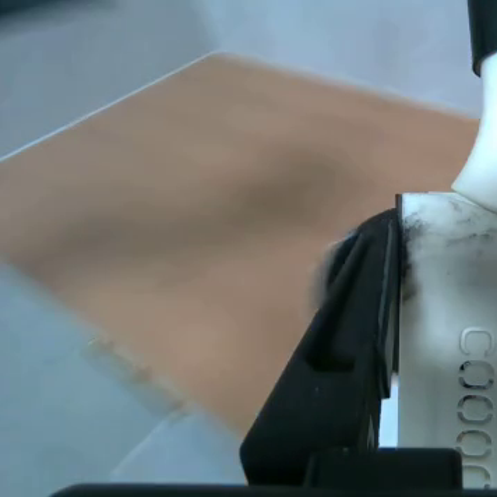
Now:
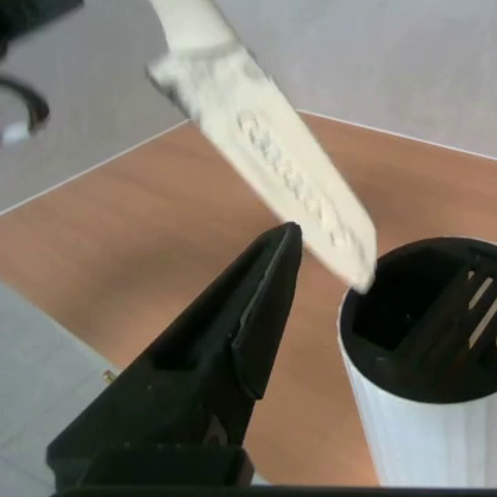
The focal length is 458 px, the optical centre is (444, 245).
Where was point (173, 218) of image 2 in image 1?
[149, 186]
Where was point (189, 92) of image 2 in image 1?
moved
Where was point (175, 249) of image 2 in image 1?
[151, 218]
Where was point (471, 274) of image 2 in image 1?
hidden
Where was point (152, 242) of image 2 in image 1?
[128, 211]
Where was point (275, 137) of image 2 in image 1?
moved
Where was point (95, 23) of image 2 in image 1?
out of view
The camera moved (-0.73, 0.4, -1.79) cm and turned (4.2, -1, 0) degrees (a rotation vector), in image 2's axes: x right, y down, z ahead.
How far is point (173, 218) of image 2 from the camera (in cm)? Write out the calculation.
In image 1: (149, 186)
Lens distortion: small
With the camera's turn undone = (149, 186) rotated by (-4.2, 1, 0) degrees = (162, 220)
Disparity in x = 162 - 173 = -11 px
Pixels from centre = 162 - 444 = -282 px
Depth = (focal length * move right - pixels from centre * move ahead) / disparity = (458 * (-0.73) - (-282) * (-1.79)) / (-11) = (-334.34 - 504.78) / (-11) = -839.12 / (-11) = 76.3 cm
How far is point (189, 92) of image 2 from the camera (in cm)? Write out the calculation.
In image 1: it moved, so can't triangulate
Depth ≈ 22.6 cm
